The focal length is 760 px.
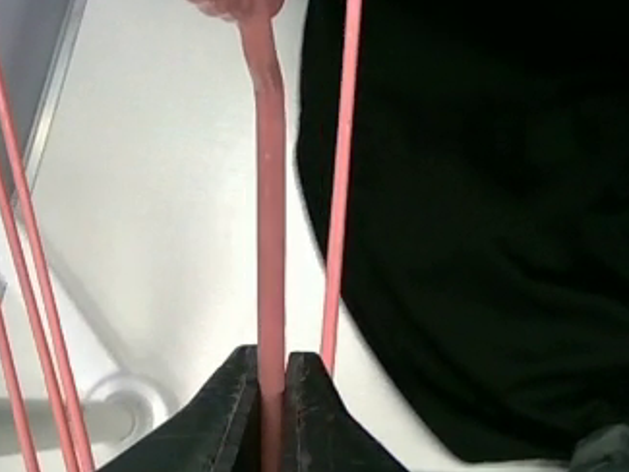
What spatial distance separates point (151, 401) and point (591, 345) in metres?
0.261

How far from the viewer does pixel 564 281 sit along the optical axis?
436 mm

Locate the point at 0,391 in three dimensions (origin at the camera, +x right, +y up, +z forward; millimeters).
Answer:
(-214, -106, 506)

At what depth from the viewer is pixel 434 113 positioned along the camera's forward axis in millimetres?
470

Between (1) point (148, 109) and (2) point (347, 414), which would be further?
(1) point (148, 109)

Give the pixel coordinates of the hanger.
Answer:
[266,192]

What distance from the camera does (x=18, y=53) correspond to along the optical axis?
52.7 centimetres

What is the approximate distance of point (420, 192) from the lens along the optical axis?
0.460 m

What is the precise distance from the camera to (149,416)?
1.488 feet

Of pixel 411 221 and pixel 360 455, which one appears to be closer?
pixel 360 455

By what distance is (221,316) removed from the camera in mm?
495

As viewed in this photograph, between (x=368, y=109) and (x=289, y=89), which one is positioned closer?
(x=368, y=109)

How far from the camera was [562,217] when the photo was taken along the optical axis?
447 mm

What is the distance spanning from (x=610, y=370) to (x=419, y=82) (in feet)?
0.675

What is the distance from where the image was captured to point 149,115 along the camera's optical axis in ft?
1.731

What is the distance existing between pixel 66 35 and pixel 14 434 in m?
0.355

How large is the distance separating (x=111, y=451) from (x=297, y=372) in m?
0.358

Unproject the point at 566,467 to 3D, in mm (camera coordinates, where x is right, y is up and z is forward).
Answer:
(153, -141, 454)
